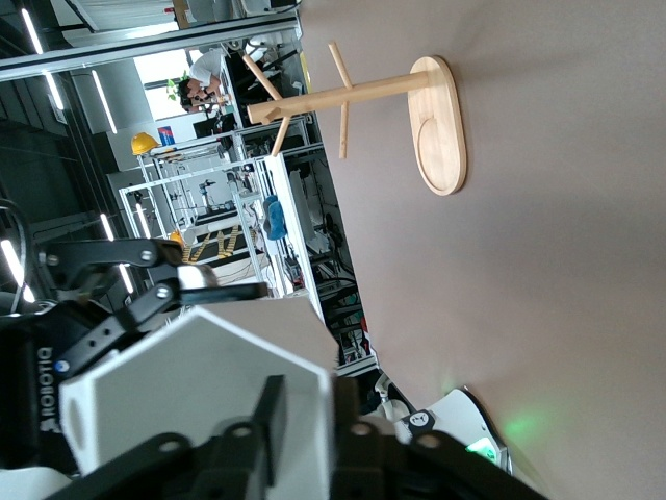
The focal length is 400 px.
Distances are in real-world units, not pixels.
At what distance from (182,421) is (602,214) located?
1.444 feet

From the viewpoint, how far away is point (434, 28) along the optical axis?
0.601 metres

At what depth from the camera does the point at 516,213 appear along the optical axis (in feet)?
1.782

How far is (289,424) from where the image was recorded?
150 millimetres

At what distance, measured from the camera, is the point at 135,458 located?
104mm

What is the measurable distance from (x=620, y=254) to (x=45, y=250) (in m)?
0.501

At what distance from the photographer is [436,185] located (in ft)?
2.311

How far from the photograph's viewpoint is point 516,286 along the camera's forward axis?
1.932 ft

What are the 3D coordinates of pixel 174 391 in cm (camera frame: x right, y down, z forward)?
(-6.5, 5.6, 16.1)

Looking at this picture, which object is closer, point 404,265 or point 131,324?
point 131,324

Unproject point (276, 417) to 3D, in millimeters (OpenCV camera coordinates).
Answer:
(-20, 55, 133)

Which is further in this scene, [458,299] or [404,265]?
[404,265]

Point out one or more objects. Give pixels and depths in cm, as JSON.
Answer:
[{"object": "wall", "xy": [562, 208], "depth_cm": 46.7}]

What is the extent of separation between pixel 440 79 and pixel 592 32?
0.824ft

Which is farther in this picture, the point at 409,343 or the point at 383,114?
the point at 409,343

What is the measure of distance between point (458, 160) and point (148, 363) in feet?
1.842

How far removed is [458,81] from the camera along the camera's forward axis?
582mm

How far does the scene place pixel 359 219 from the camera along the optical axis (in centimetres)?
122.7
